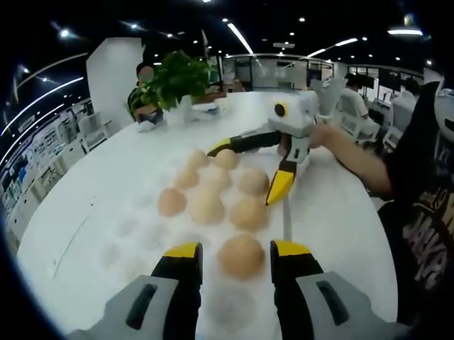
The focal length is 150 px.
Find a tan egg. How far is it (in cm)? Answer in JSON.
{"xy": [242, 254], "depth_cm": 11.6}
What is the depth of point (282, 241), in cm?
9.8
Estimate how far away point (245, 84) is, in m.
4.917
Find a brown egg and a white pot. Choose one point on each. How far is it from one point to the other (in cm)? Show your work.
Brown egg: at (248, 214), depth ≈ 15.5 cm
White pot: at (180, 115), depth ≈ 62.1 cm
Difference across the image ≈ 39.9 cm
Depth difference = 62.1 - 15.5 = 46.6 cm
Straight-line distance = √(difference across the image² + depth difference²) = √(39.9² + 46.6²) = 61.3 cm
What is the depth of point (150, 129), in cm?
65.3
